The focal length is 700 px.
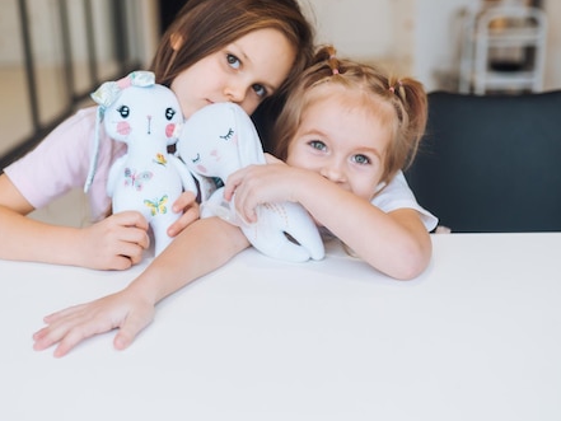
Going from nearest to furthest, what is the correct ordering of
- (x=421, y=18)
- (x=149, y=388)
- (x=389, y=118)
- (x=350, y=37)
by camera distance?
1. (x=149, y=388)
2. (x=389, y=118)
3. (x=421, y=18)
4. (x=350, y=37)

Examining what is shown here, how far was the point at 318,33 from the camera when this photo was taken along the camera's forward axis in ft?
4.05

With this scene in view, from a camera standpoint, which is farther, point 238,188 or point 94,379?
point 238,188

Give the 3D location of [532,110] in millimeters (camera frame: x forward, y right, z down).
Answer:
(1277, 453, -181)

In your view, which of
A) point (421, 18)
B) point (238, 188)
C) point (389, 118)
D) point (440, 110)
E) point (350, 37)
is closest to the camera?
point (238, 188)

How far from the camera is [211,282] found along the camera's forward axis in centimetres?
78

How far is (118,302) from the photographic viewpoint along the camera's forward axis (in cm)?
68

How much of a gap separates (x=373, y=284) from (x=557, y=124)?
0.67 metres

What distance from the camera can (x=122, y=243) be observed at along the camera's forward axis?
0.81m

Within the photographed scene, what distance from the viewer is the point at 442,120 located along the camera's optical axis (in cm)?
129

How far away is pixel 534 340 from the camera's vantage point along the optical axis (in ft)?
2.19

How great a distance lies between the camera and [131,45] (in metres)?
6.07

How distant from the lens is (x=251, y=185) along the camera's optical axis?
0.83 metres

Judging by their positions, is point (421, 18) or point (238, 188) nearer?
point (238, 188)

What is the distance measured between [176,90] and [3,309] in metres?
0.42

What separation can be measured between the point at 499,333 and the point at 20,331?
1.50ft

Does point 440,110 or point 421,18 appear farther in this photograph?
point 421,18

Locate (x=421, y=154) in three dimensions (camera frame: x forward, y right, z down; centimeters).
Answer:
(129, 26, -10)

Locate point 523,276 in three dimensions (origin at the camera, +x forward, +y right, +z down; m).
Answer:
(0.80, 0.27, 0.07)

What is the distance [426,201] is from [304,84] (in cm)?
41

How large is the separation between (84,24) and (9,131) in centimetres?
161

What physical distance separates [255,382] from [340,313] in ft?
0.49

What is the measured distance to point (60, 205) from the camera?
2.80 meters
